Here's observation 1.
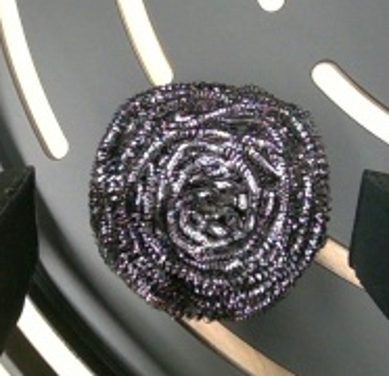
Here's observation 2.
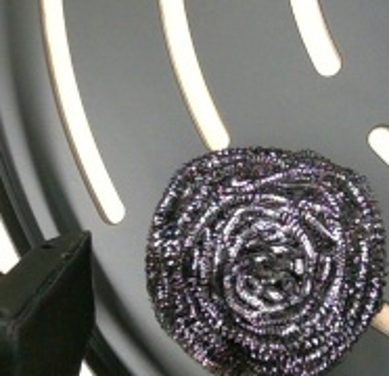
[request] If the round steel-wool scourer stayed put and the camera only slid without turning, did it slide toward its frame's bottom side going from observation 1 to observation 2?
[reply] No
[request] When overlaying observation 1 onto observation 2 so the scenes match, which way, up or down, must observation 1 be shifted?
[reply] Down
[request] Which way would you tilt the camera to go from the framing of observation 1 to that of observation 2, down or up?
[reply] Up
